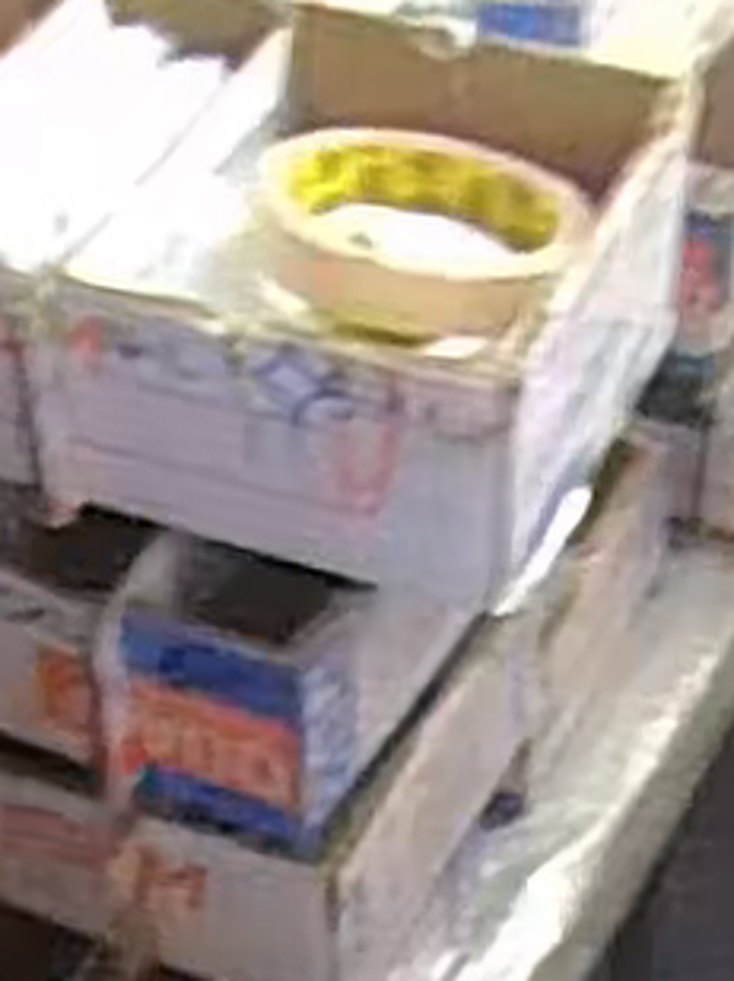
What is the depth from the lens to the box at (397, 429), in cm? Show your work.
Edge pixels: (59, 271), (635, 404)
Actual span across the line of sight ≈ 16.6 cm
Apparent span = √((635 − 59)² + (404 − 271)²) = 591 px
Focal length ≈ 2170 px
Depth = focal length × actual span / apparent span = 2170 × 16.6 / 591 = 61.0 cm
